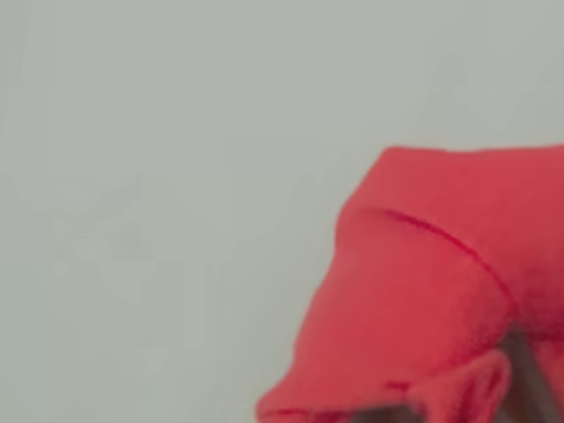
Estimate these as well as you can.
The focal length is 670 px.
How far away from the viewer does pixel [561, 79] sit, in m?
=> 0.542 meters.
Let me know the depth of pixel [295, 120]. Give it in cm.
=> 49.1 centimeters.
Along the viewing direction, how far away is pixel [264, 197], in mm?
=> 505 millimeters.
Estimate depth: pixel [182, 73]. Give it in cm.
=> 45.8 centimeters.
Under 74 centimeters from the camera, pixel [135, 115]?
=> Yes.
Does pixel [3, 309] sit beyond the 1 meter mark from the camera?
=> No.
